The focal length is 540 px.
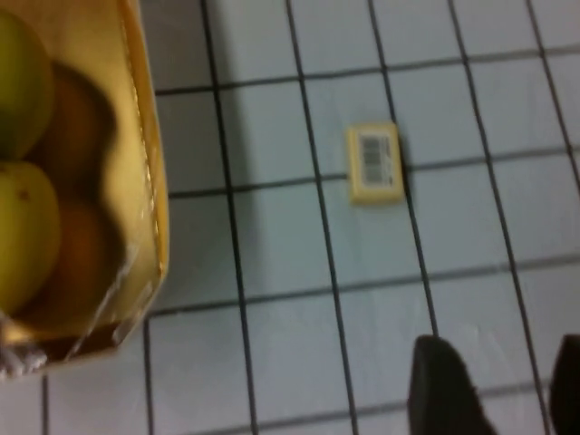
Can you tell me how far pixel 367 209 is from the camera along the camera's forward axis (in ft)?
0.905

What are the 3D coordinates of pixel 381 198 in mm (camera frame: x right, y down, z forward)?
(50, -13, 274)

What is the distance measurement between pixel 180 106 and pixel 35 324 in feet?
0.406

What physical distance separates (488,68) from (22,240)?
0.816 ft

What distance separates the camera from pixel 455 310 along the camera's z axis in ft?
0.886

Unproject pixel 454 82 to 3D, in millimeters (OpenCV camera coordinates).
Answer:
(93, -77, 296)

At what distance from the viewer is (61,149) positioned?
26.1 cm

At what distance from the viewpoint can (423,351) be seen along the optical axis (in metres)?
0.108

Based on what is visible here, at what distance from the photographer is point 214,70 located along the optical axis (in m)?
0.284

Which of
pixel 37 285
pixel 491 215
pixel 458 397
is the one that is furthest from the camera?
pixel 491 215

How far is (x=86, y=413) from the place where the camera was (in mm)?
240

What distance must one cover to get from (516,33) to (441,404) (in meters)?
0.282

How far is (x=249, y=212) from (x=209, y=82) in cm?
7.1

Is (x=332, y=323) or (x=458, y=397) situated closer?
(x=458, y=397)

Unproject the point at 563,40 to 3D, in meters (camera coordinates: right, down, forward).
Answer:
(0.160, -0.104, 0.312)

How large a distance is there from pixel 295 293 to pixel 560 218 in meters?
0.146

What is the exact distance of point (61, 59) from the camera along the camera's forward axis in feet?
0.879

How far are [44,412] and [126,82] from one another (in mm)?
158

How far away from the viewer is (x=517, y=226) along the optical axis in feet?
0.931

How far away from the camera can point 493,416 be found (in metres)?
0.264

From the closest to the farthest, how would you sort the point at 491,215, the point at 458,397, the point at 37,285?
the point at 458,397 → the point at 37,285 → the point at 491,215

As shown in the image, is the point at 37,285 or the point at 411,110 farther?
the point at 411,110
